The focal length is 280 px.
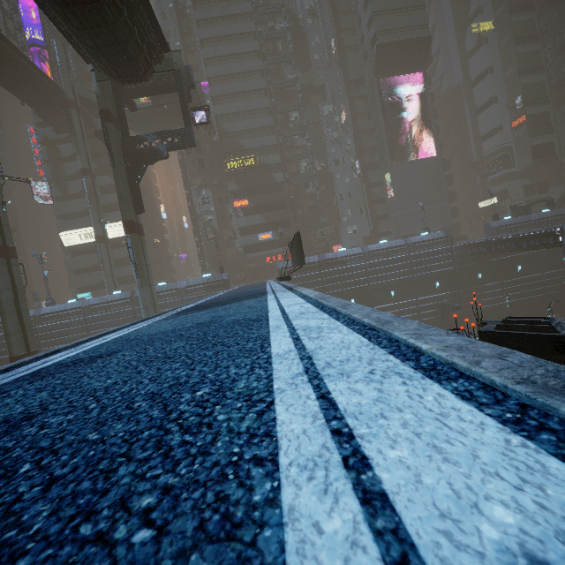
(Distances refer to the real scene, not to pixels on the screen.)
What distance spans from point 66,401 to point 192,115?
28218 mm

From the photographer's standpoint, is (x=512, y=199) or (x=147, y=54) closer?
(x=147, y=54)

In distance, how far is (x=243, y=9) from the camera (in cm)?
4466

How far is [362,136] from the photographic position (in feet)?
168

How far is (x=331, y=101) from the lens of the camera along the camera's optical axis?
1921 inches

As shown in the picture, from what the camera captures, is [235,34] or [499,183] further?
[499,183]

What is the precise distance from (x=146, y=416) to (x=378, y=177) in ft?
185

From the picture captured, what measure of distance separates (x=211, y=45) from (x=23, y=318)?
4694cm

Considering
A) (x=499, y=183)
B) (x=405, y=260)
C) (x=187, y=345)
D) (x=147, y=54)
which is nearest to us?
(x=187, y=345)

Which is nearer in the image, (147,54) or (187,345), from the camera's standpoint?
(187,345)

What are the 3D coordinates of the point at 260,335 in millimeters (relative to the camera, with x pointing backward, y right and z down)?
(-2773, -212, 524)

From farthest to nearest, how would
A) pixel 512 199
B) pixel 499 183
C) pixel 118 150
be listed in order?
pixel 499 183
pixel 512 199
pixel 118 150

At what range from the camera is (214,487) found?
31.9 inches

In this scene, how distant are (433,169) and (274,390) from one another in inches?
2261

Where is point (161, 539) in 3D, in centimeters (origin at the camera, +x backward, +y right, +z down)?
(-67, -29, 61)

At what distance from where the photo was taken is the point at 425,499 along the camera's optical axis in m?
0.64

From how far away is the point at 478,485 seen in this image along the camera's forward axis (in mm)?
652

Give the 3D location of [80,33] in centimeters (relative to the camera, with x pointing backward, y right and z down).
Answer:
(-1622, -1158, -1427)

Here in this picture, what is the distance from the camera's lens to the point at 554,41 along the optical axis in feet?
197

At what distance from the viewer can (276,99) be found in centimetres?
4969

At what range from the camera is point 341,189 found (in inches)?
1938

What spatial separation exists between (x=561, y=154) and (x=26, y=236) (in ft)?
453

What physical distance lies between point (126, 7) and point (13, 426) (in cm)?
2313
